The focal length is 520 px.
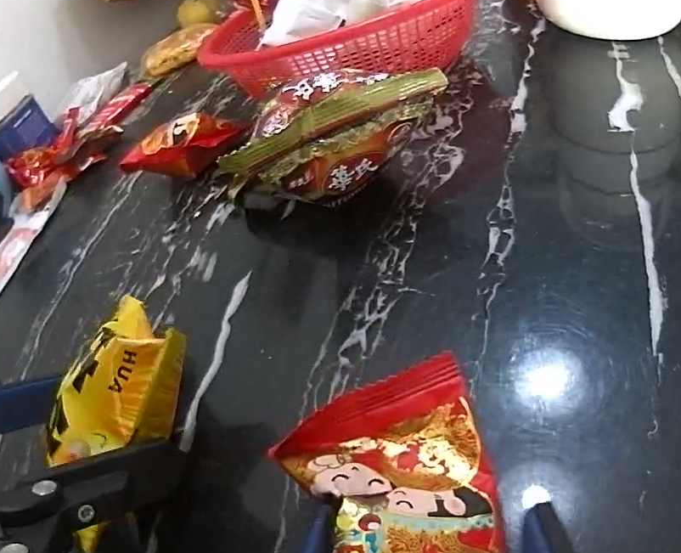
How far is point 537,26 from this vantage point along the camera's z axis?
30.5 cm

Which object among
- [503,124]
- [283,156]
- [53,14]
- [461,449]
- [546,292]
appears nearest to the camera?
[461,449]

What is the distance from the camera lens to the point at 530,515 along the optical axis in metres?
0.101

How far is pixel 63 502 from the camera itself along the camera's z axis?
0.111 metres

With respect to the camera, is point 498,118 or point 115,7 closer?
point 498,118

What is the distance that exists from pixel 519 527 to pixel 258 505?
0.076m

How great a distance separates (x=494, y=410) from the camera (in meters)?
0.137

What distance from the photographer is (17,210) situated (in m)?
0.402

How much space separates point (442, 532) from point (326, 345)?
0.085 meters

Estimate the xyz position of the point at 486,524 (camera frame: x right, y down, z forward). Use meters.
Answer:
(0.031, 0.054, 0.102)

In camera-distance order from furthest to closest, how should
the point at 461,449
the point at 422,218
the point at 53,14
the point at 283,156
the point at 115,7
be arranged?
the point at 115,7, the point at 53,14, the point at 422,218, the point at 283,156, the point at 461,449

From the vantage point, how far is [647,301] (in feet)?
0.468

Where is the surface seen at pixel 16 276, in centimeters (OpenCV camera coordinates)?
(-23.4, -1.2, 32.7)

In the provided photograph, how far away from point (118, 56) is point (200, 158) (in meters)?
0.474

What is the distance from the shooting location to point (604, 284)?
0.502 feet

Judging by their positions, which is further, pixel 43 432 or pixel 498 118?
pixel 498 118

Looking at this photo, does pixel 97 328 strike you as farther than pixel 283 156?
Yes

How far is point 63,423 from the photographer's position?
15.3 cm

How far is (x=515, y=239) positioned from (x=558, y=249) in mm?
16

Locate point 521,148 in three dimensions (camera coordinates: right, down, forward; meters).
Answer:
(0.076, -0.058, 0.215)

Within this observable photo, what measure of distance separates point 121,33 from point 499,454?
2.380ft

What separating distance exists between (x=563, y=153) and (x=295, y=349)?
0.447 ft

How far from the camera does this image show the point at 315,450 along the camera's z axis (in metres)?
0.123
